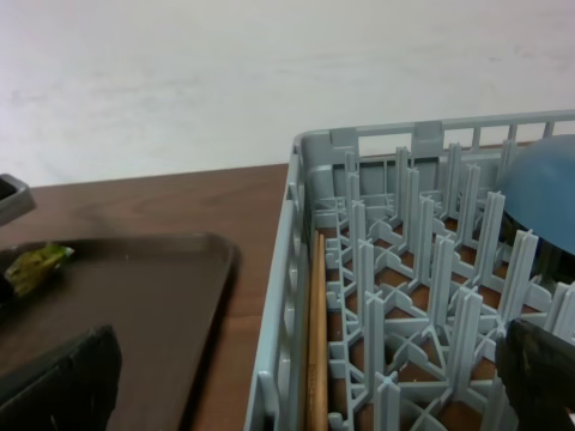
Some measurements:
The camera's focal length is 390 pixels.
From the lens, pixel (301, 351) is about 24.3 centimeters away.
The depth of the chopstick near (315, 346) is 26.8 centimeters.
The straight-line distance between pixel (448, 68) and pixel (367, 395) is 46.3 centimeters.
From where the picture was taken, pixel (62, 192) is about 62.0 centimeters away.
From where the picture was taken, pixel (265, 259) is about 40.6 centimeters away.
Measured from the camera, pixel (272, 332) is 18.7 centimeters away.
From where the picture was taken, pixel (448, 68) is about 53.1 centimeters away.
